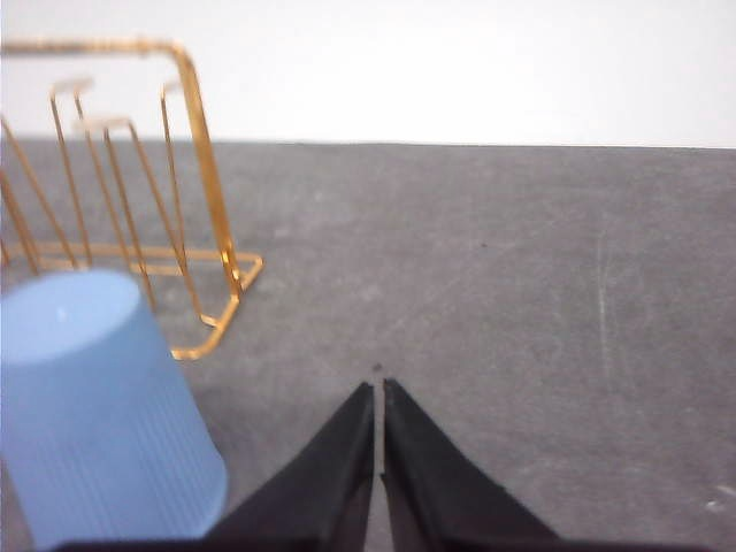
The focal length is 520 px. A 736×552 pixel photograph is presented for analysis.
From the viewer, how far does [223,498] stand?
0.247 metres

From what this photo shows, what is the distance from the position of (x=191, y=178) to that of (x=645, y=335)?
0.506 m

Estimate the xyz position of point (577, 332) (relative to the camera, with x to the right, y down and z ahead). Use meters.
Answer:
(0.132, 0.039, 0.345)

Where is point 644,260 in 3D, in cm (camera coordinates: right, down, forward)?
(21.6, -1.1, 42.4)

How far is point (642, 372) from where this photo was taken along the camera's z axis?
1.020 ft

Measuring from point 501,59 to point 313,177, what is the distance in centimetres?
27.5

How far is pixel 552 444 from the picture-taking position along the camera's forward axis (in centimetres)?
26.8

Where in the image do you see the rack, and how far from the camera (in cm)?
(139, 185), 60.1 cm

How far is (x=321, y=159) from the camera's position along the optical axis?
664 millimetres

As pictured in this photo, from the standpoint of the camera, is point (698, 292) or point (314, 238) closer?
point (698, 292)

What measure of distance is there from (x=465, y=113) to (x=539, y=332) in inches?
16.41

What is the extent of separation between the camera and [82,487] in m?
0.190

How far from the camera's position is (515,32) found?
62.4cm

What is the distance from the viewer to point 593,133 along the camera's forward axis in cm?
66.8

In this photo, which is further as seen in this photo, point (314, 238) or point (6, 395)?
point (314, 238)

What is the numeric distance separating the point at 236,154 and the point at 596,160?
457mm

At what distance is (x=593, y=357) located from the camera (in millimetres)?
324

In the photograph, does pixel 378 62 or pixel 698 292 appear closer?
pixel 698 292
